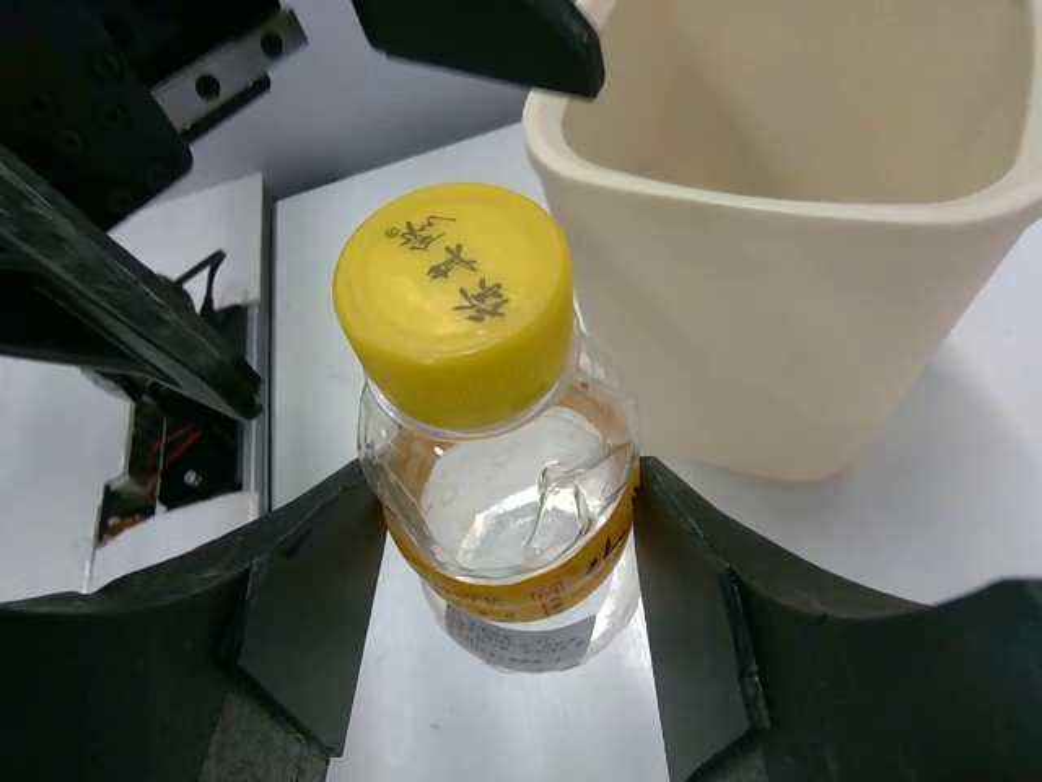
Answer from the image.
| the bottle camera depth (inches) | 4 |
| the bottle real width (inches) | 2 |
